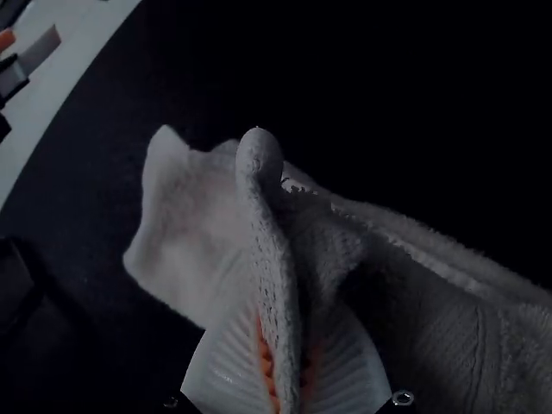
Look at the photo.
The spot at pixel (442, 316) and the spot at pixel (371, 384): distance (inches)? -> 2.1 inches
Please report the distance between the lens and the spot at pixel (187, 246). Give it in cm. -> 26.8 centimeters
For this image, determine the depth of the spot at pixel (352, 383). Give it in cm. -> 10.7 centimeters
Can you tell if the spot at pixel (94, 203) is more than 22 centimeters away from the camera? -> yes
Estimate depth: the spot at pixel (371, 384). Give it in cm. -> 10.6 centimeters
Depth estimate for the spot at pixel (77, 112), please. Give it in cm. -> 43.7 centimeters
